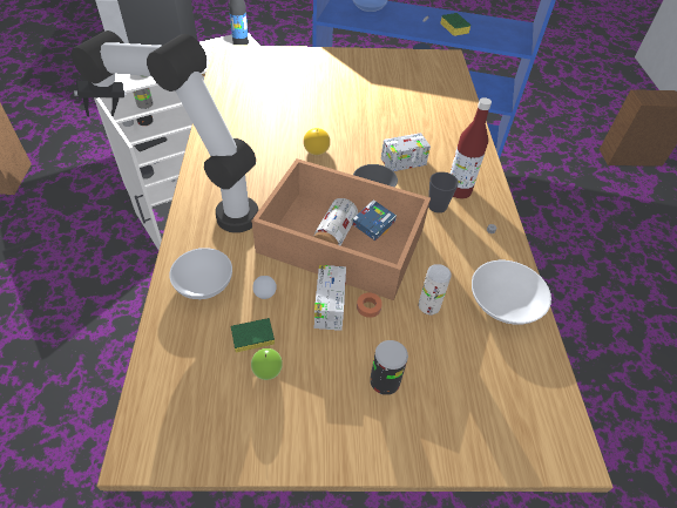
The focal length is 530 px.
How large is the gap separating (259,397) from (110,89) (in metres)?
0.86

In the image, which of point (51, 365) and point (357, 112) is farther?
point (51, 365)

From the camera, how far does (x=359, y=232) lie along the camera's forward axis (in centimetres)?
142.7

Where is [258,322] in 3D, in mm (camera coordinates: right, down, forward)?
(-183, 156, 1200)

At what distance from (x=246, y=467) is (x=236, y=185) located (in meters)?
0.66

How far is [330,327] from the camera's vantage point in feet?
4.00

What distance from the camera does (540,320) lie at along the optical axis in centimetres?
127.1

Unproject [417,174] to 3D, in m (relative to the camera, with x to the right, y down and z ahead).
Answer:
(0.238, -0.242, 1.601)

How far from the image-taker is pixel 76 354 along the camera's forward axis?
7.036 ft

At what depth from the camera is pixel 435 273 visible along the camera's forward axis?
117.7cm

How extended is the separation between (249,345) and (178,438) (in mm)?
239

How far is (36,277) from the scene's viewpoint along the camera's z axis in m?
2.39

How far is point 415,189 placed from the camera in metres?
1.56

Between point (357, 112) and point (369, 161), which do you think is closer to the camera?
point (369, 161)

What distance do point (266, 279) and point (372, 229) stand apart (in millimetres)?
295

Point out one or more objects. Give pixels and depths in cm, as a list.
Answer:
- bowl [201, 273]: 130.8 cm
- bottle [471, 151]: 141.1 cm
- ball [264, 286]: 123.3 cm
- jar [337, 222]: 134.7 cm

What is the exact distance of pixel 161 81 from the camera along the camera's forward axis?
1147mm

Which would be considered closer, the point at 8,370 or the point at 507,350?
the point at 507,350
